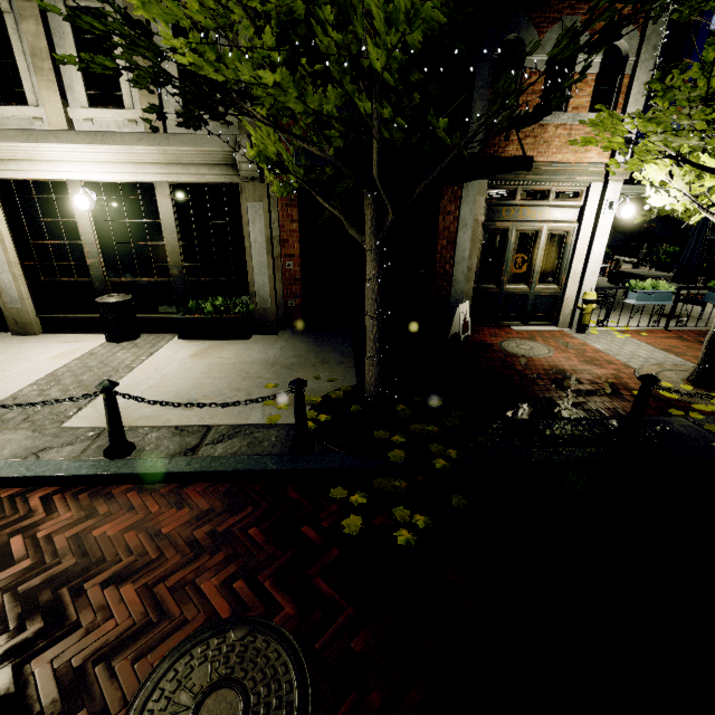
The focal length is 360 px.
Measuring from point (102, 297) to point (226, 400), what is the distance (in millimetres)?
3933

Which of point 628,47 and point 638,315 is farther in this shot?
point 638,315

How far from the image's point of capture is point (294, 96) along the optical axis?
96.7 inches

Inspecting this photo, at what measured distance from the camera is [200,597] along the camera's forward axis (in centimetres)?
264

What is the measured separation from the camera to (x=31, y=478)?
361 cm

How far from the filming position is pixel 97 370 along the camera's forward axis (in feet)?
19.6

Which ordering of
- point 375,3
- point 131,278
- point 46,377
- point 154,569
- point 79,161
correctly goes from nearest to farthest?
point 375,3
point 154,569
point 46,377
point 79,161
point 131,278

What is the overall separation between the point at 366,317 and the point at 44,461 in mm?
3793

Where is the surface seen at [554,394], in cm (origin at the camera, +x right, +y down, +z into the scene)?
(300, 57, 544)

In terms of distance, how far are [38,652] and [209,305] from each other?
5.60 m

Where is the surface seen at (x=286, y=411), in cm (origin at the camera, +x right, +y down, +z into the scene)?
(-96, 73, 483)

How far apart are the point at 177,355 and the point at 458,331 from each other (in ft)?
19.6

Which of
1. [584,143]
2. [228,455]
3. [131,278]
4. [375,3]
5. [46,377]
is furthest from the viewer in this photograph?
[131,278]

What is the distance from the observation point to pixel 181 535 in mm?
3139

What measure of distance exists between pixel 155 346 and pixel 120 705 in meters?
6.03

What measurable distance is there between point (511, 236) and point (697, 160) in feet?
9.89

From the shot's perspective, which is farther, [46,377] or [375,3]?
[46,377]

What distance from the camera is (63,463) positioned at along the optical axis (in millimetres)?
3773

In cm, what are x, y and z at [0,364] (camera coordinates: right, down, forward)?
(-612, 12, 612)

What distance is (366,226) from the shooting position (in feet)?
12.5

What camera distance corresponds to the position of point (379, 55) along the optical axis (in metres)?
1.88

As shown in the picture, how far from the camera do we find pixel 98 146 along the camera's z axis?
20.1 feet
